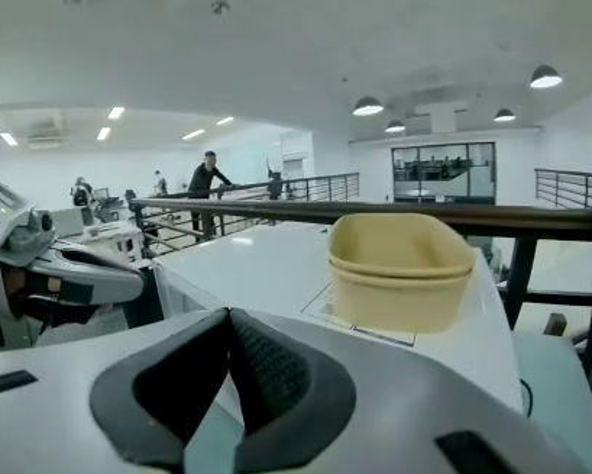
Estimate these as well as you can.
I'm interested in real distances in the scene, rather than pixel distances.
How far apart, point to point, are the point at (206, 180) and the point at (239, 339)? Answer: 3.230 m
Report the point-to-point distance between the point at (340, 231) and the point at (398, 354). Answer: 0.144 m
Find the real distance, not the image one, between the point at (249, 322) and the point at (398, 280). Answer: 0.104 m
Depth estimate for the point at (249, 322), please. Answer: 0.098 m
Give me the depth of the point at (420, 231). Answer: 0.270 m
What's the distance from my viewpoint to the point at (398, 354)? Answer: 0.165 m
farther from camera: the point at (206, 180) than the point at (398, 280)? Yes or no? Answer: yes
